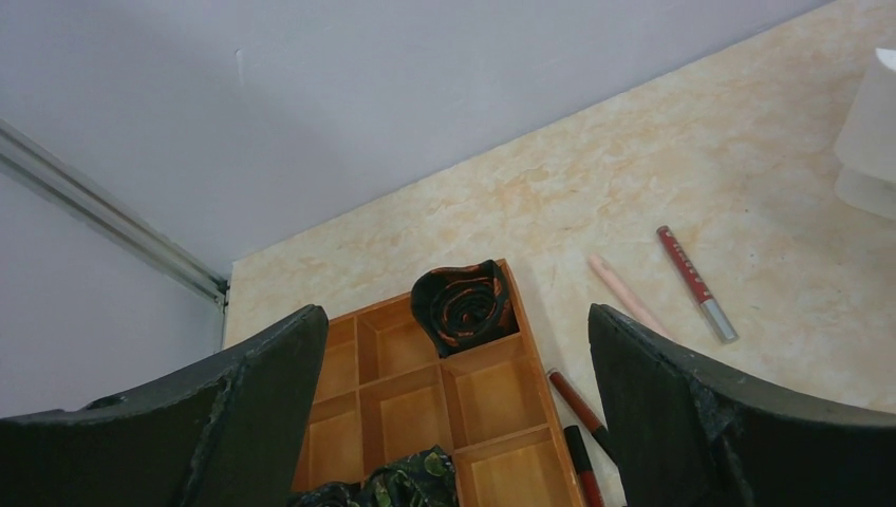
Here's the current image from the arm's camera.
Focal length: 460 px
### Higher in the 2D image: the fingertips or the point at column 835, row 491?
In the 2D image, the fingertips appear higher than the point at column 835, row 491.

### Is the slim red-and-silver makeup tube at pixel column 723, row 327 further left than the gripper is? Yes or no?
no

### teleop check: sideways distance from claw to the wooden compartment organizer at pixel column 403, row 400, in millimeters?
Around 53 mm to the left.

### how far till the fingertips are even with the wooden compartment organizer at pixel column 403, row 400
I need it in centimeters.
Close to 10.3 cm.

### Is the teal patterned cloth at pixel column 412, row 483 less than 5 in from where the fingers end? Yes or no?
no

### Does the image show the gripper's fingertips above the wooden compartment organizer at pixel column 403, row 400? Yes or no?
Yes.

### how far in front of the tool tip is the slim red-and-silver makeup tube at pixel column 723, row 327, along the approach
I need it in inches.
Estimated 5.0 in.

